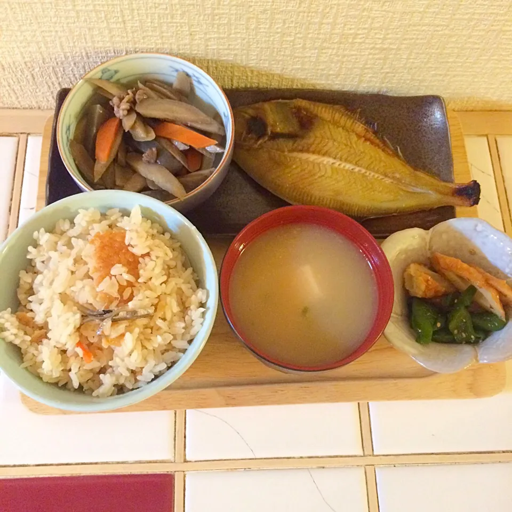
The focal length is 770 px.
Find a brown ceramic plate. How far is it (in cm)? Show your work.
Pixel: (258, 201)
Edges: (47, 194), (447, 140)
Span in the image = sqrt((447 - 47)**2 + (194 - 140)**2) = 404 px
True span ~ 29.2 cm
Distance = focal length * true span / span in the image = 770 * 29.2 / 404 = 55.7 cm
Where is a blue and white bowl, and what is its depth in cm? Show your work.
Pixel: (130, 76)
Edges: (69, 93), (232, 130)
Span in the image = sqrt((232 - 69)**2 + (130 - 93)**2) = 167 px
True span ~ 11.1 cm
Distance = focal length * true span / span in the image = 770 * 11.1 / 167 = 51.2 cm
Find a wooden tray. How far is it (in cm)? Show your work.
Pixel: (276, 387)
Edges: (22, 398), (504, 365)
Span in the image = sqrt((504 - 22)**2 + (398 - 365)**2) = 483 px
True span ~ 32.0 cm
Distance = focal length * true span / span in the image = 770 * 32.0 / 483 = 51.0 cm
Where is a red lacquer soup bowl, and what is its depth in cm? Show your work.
Pixel: (335, 226)
Edges: (230, 247), (391, 298)
Span in the image = sqrt((391 - 230)**2 + (298 - 247)**2) = 169 px
True span ~ 10.9 cm
Distance = focal length * true span / span in the image = 770 * 10.9 / 169 = 49.7 cm
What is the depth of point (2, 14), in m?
0.494
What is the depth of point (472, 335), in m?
0.489
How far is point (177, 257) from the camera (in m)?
0.482
